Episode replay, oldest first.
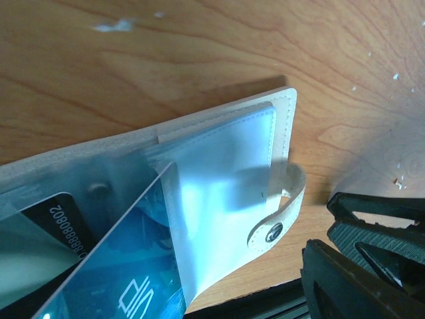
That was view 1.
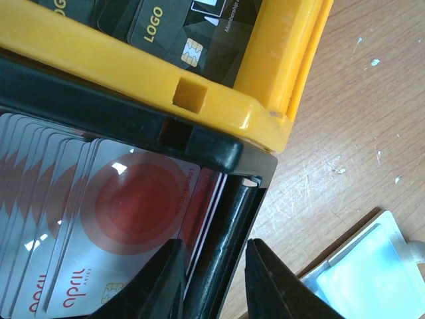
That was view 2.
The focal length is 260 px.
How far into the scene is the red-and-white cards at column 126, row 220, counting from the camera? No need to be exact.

111 mm

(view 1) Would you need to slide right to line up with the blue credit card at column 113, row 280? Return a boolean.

false

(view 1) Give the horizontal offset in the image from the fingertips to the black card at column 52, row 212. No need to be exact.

45 mm left

